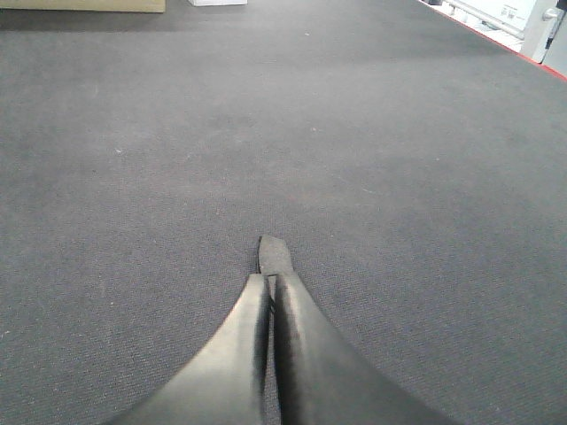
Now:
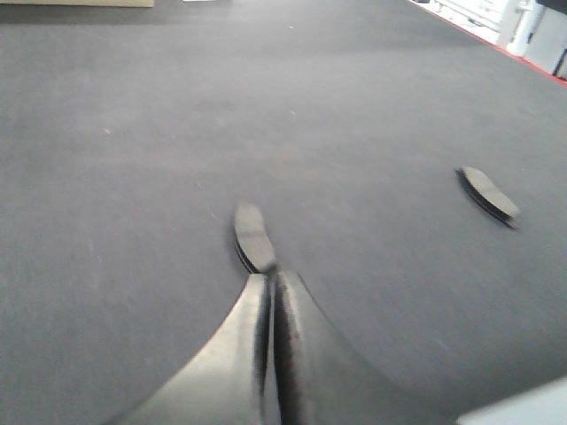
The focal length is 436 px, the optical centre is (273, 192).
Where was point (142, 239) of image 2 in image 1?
[157, 277]
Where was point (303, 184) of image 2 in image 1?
[329, 211]
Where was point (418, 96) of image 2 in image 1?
[445, 110]
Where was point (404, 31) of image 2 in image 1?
[424, 38]
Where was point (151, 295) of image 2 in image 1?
[168, 346]
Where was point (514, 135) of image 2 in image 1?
[549, 154]
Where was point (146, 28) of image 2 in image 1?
[157, 36]
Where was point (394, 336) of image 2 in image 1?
[441, 397]
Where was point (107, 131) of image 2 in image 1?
[118, 151]
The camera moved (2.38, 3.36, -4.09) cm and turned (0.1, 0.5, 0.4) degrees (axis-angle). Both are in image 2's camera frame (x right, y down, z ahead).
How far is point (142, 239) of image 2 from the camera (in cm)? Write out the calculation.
In image 1: (157, 277)
Lens distortion: small
Corrected for the turn = (157, 277) rotated by (-0.1, -0.5, -0.4) degrees = (153, 279)
Shift in y = 279 - 239 = 40 px
Pixels from centre = 279 - 192 = 87 px
Depth = (focal length · move down - pixels from centre · move ahead) / shift = (436 · 3.36 - 87 · (-4.09)) / 40 = (1464.96 - (-355.83)) / 40 = 1820.79 / 40 = 45.5 cm
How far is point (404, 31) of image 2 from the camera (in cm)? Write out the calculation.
In image 1: (424, 38)
Lens distortion: small
Corrected for the turn = (424, 38) rotated by (-0.1, -0.5, -0.4) degrees = (419, 38)
Shift in x = 419 - 404 = 15 px
Pixels from centre = 419 - 273 = 146 px
Depth = (focal length · move right - pixels from centre · move ahead) / shift = (436 · 2.38 - 146 · (-4.09)) / 15 = (1037.68 - (-597.14)) / 15 = 1634.82 / 15 = 109.0 cm
